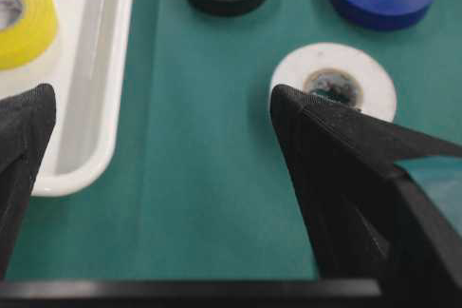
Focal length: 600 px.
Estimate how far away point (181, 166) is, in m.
0.37
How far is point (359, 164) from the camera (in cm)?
10.9
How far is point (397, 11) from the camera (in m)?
0.41
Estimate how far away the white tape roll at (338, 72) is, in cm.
37.1
